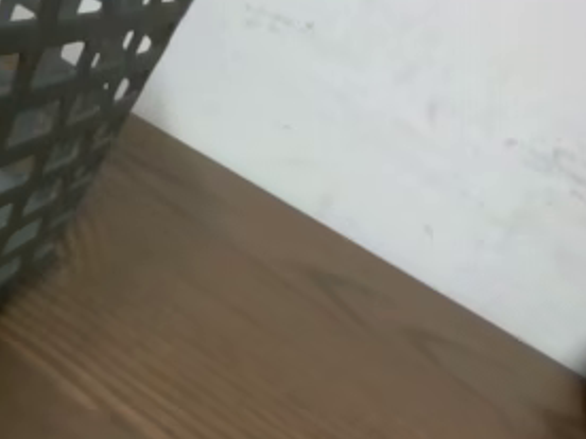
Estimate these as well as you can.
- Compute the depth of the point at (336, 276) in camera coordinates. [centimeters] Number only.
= 56.0
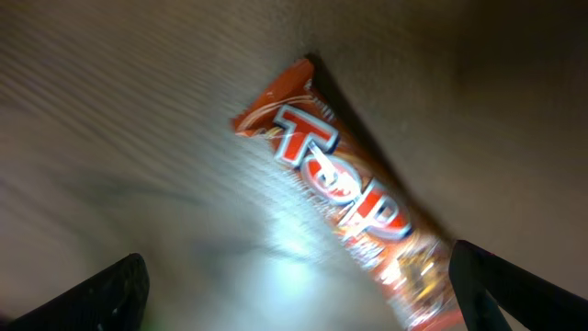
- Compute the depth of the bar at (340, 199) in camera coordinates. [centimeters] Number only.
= 16.0
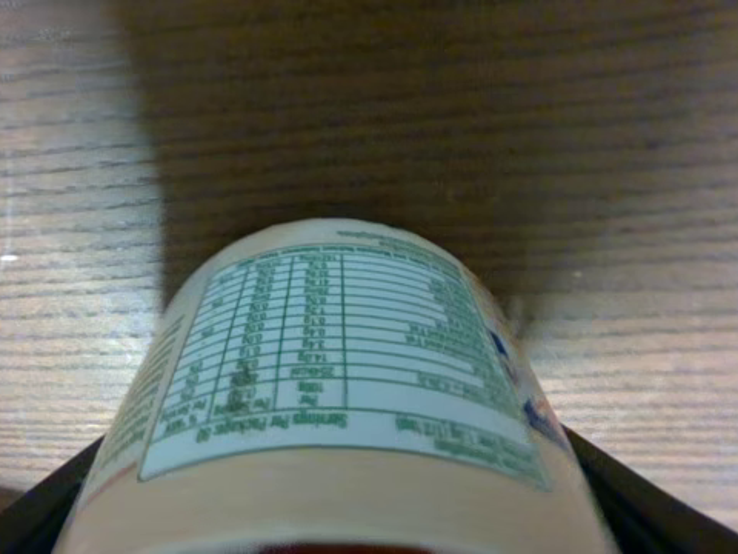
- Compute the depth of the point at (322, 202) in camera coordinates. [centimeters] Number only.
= 8.5
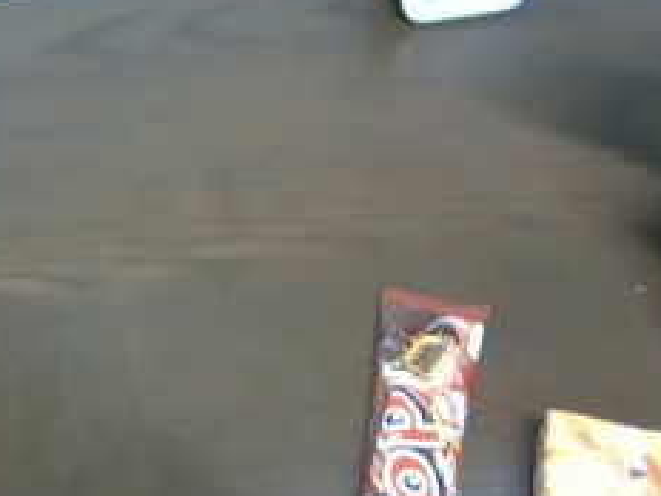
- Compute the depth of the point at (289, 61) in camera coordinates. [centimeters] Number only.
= 65.6
